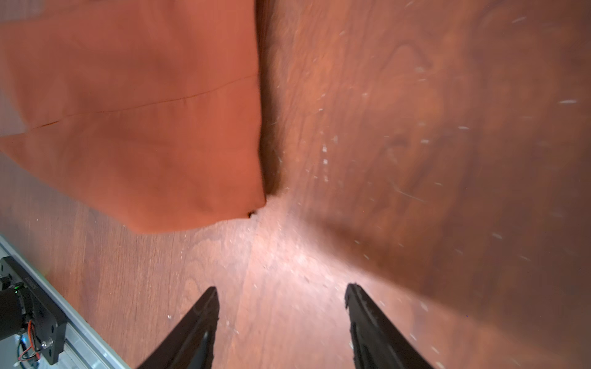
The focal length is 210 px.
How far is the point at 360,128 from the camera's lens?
0.126 metres

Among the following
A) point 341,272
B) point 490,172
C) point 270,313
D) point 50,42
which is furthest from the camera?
point 50,42

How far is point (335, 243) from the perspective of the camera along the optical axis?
0.135 meters

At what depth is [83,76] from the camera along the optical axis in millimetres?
227

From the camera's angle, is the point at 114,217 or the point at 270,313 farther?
the point at 114,217

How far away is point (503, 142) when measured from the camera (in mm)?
101

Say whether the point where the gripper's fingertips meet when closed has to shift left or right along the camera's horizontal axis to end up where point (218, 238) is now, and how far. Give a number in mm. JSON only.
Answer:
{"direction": "left", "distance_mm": 58}

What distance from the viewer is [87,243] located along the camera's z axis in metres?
0.250

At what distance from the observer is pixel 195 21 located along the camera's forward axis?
0.169m

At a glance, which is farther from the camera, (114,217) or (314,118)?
(114,217)

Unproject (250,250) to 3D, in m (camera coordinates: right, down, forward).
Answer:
(-0.028, 0.049, 0.160)

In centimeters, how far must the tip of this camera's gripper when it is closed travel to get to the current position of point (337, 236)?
5.3

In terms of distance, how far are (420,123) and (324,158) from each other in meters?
0.056

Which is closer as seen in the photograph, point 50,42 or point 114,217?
point 114,217

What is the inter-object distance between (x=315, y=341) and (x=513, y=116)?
0.543 ft

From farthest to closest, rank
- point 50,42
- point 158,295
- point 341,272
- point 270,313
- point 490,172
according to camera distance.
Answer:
point 50,42, point 158,295, point 270,313, point 341,272, point 490,172

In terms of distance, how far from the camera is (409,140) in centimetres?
11.6

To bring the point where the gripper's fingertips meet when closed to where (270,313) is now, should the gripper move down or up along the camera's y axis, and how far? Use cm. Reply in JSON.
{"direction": "down", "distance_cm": 4.1}

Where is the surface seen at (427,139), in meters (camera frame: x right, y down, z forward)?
(0.077, -0.022, 0.113)

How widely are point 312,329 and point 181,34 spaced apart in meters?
0.239

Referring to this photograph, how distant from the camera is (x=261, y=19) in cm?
14.8

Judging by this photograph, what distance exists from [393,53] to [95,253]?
13.67 inches

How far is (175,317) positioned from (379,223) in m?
0.202

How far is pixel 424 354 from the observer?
117 millimetres

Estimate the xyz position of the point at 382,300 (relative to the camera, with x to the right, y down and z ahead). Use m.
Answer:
(0.058, 0.066, 0.125)

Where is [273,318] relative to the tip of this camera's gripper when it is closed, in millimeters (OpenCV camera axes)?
(-11, 45, 60)

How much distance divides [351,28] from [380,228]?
0.115 m
